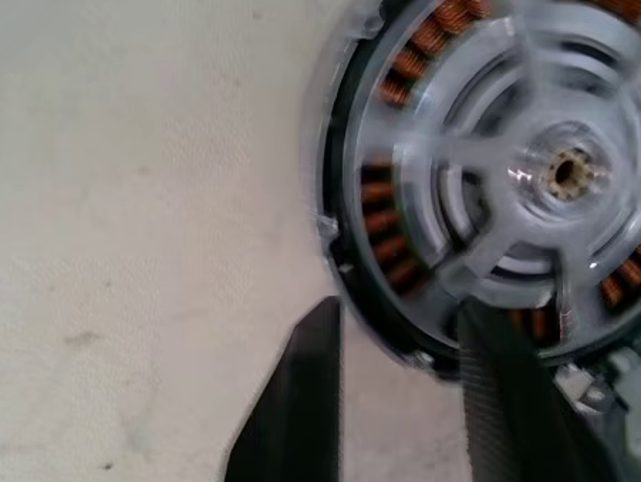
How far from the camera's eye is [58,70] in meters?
0.112

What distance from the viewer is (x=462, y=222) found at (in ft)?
0.368

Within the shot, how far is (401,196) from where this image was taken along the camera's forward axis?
0.110 metres

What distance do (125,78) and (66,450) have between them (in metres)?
0.083

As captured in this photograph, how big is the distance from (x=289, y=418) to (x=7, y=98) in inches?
3.43

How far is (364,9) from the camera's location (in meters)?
0.110

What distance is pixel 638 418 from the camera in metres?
0.124

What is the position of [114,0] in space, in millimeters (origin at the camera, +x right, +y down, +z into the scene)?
(-41, -48, 111)

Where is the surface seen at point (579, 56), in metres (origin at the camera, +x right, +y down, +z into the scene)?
(0.050, -0.036, 0.106)

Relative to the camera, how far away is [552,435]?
66 mm

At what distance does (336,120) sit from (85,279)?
0.063m

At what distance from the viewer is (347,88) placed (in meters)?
0.108

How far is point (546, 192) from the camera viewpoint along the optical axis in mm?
109

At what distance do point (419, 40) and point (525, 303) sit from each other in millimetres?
57

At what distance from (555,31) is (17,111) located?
0.106 m

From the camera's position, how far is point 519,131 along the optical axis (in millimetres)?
105

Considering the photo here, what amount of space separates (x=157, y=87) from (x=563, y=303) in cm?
9.5

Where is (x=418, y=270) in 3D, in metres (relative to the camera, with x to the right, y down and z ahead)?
(0.020, 0.006, 0.112)
